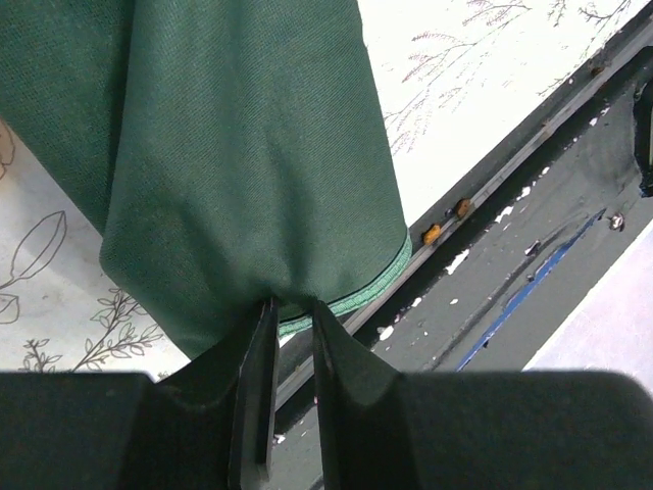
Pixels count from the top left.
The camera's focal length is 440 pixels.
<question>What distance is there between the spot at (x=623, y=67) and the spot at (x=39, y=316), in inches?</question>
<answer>11.9 in.</answer>
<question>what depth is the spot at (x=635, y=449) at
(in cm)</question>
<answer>3.2 cm.</answer>
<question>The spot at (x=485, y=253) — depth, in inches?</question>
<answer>8.7 in.</answer>
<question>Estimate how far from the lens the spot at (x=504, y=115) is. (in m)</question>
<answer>0.195 m.</answer>
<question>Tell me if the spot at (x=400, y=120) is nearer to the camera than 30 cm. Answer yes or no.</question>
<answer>Yes.</answer>
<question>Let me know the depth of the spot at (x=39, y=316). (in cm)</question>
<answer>11.2 cm.</answer>
